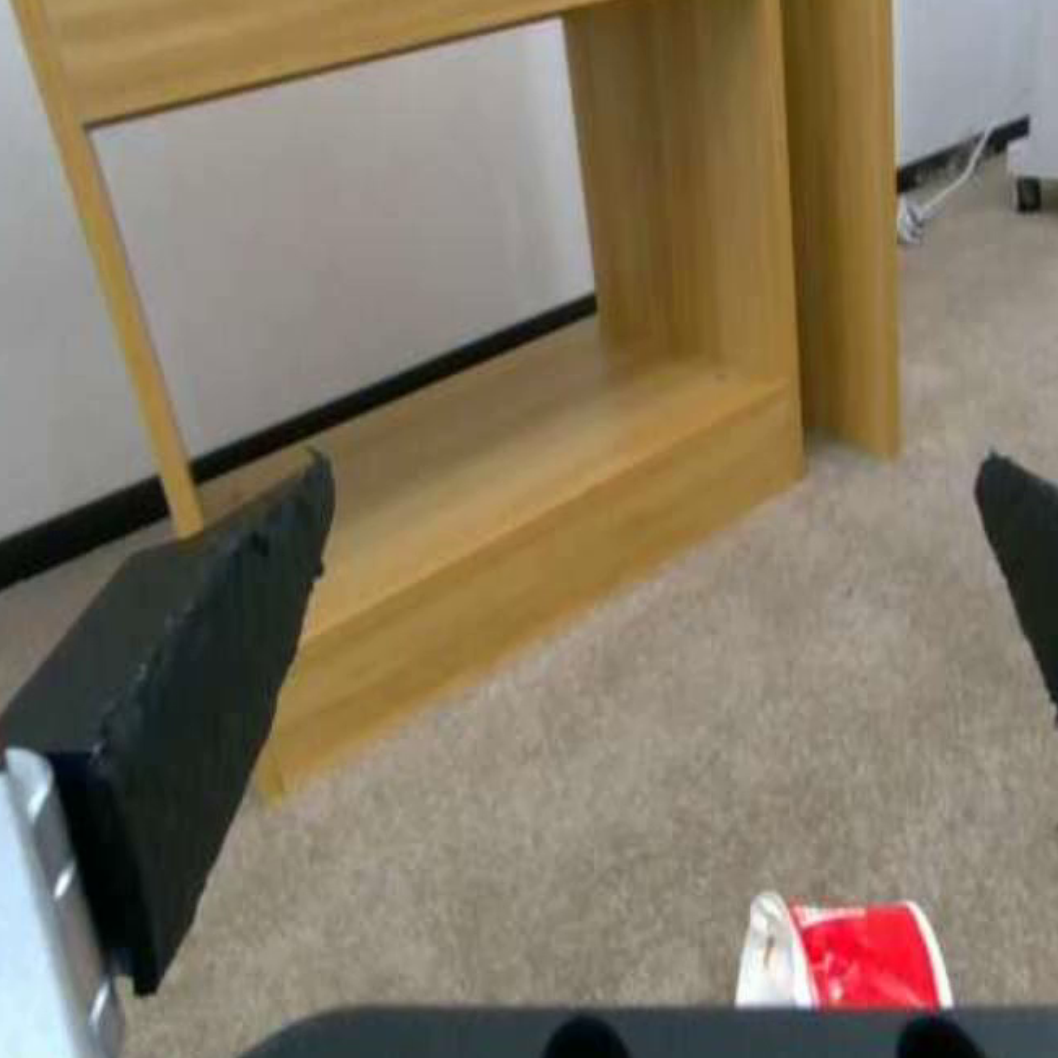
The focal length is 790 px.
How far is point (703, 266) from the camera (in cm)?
88.7
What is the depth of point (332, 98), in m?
1.119
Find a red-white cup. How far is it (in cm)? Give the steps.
Pixel: (873, 974)
Edges: (742, 950), (941, 955)
Size in the image = √((941 - 742)² + (955 - 950)²) = 199 px
True size ≈ 10.1 cm
Depth = focal length · true size / size in the image = 790 · 10.1 / 199 = 40.1 cm
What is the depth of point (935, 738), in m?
0.549
